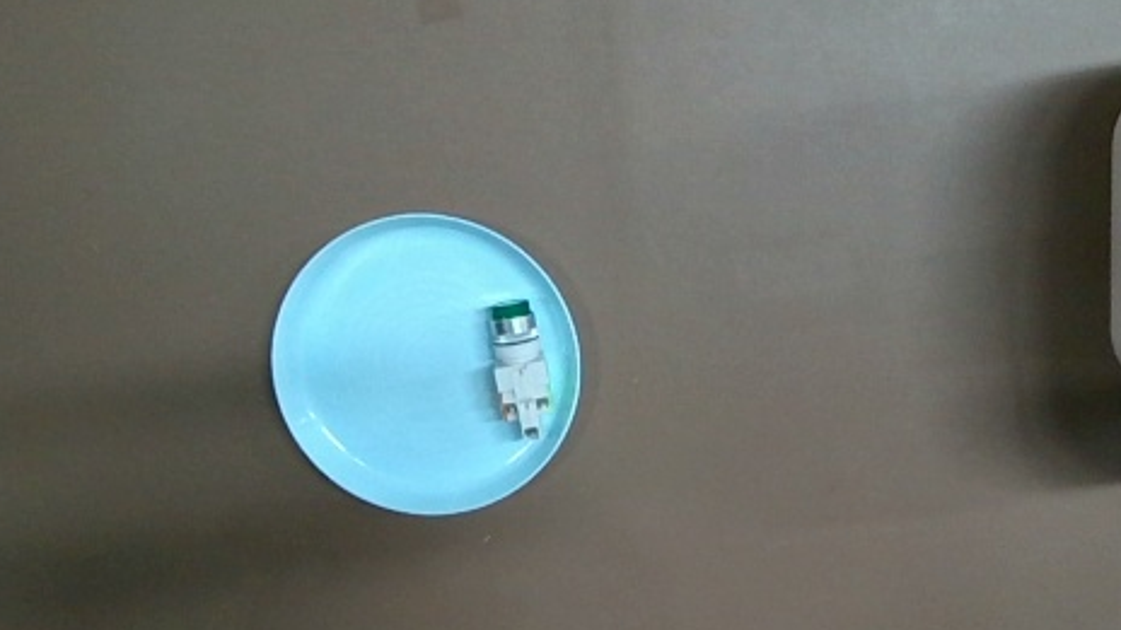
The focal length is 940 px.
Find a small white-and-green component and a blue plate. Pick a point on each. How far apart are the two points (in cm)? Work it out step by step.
Small white-and-green component: at (515, 365), depth ≈ 54.1 cm
Blue plate: at (373, 397), depth ≈ 57.6 cm
Offset across the image ≈ 9.2 cm
Depth offset = 57.6 − 54.1 = 3.5 cm
Distance = √(offset across the image² + depth offset²) = √(9.2² + 3.5²) = 9.8 cm
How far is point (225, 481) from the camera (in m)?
0.592
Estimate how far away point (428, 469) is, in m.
0.587
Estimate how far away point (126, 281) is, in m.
0.563
